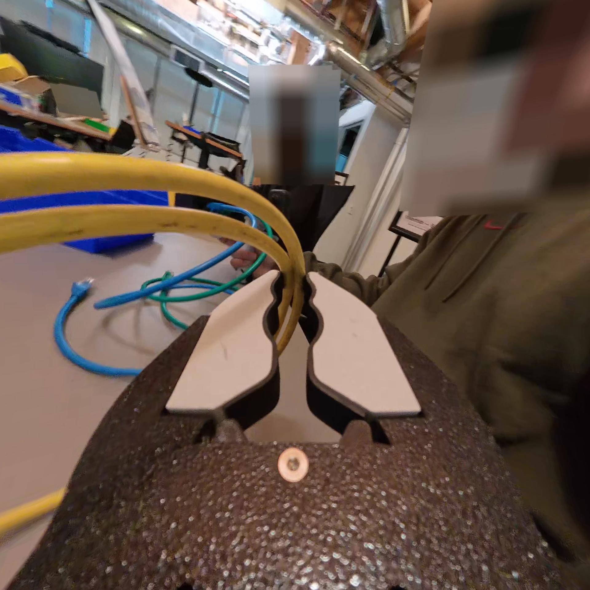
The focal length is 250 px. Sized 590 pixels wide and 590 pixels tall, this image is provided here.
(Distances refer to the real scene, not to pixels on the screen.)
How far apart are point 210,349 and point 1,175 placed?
0.189 feet

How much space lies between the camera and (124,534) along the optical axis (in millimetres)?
41

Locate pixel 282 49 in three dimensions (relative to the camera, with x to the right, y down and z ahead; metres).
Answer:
(-0.192, -3.791, 3.819)

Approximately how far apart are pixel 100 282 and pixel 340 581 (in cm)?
37.0

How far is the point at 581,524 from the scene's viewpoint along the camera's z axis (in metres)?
0.199

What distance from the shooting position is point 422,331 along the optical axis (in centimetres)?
35.0

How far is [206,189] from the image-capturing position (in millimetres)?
68

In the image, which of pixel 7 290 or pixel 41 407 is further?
pixel 7 290

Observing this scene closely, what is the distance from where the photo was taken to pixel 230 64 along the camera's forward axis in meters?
4.988

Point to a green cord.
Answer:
[180,299]

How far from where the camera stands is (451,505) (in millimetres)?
44

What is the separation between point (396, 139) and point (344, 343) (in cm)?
484.0

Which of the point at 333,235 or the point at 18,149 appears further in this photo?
the point at 333,235

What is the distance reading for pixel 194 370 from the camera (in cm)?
7.3

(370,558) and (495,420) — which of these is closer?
(370,558)

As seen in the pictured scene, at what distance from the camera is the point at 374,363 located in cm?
7.5

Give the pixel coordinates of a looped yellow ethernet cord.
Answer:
(134, 178)

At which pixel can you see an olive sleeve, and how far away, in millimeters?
(358,285), 512 millimeters

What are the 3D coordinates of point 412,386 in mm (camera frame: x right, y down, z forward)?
(32, 25, 68)

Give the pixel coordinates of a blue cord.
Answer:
(72, 355)

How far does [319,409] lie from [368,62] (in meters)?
4.300
